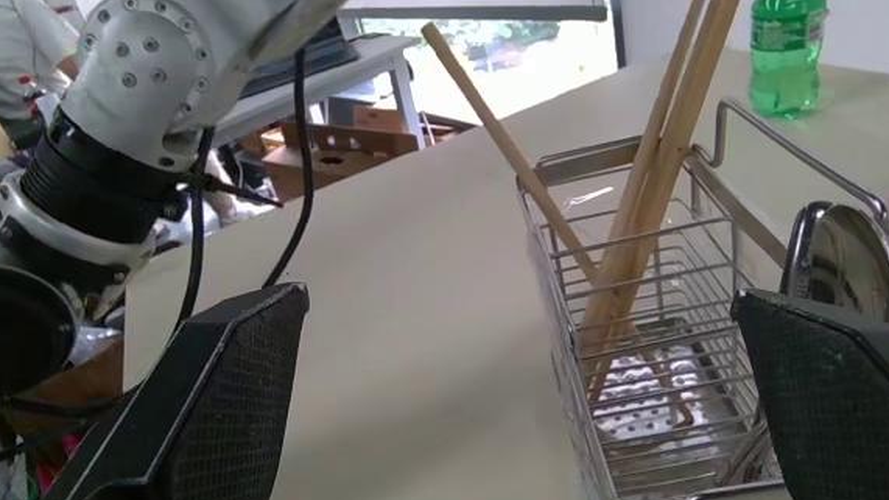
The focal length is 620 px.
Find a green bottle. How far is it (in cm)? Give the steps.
Pixel: (787, 24)
Opposite edges: (750, 24), (824, 26)
Size in pixels = √((824 - 750)² + (26 - 24)²) = 74 px
Actual size ≈ 6.6 cm
Depth = focal length · actual size / size in pixels = 620 · 6.6 / 74 = 55.3 cm
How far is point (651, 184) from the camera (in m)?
0.302
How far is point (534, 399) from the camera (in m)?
0.380
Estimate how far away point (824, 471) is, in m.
0.076
